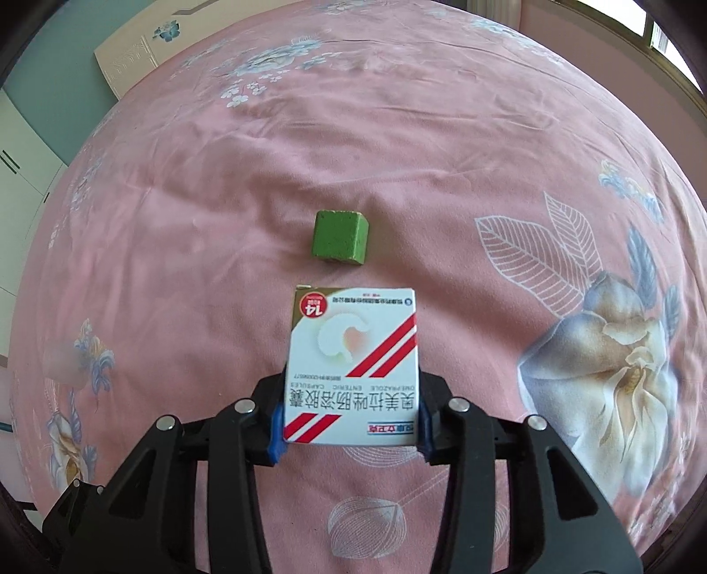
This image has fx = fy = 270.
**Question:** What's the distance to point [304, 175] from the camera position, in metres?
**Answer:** about 0.213 m

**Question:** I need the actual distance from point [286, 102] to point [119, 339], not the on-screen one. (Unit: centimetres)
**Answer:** about 33.0 cm

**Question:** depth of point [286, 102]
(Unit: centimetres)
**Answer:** about 27.6 cm

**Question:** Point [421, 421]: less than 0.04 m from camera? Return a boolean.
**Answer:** false

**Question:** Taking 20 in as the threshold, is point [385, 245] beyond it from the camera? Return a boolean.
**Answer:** false

